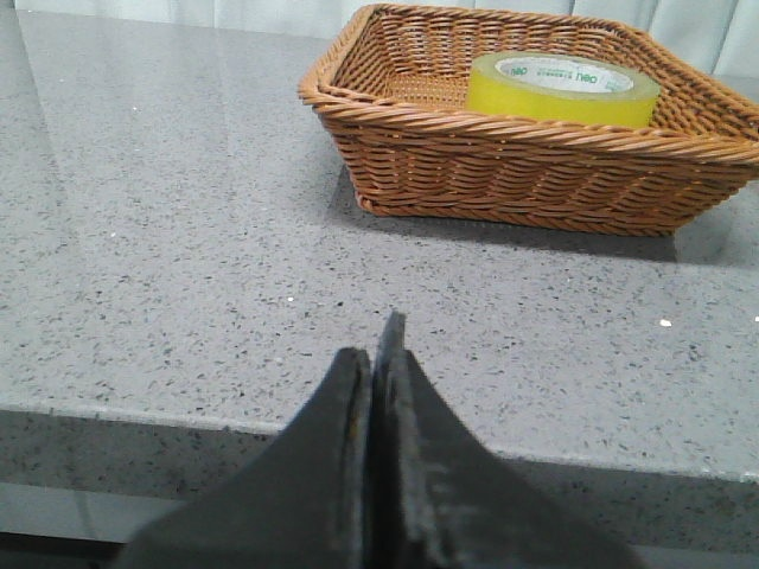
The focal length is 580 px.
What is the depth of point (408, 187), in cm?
29.7
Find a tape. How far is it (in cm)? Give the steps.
Location: (549, 89)
Edges: (469, 78), (656, 98)
Size in the image = √((656 − 469)² + (98 − 78)²) = 188 px
Real size ≈ 10.3 cm
Distance from the camera = focal length × real size / size in the image = 580 × 10.3 / 188 = 31.8 cm
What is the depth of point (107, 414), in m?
0.18
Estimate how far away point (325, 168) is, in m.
0.37
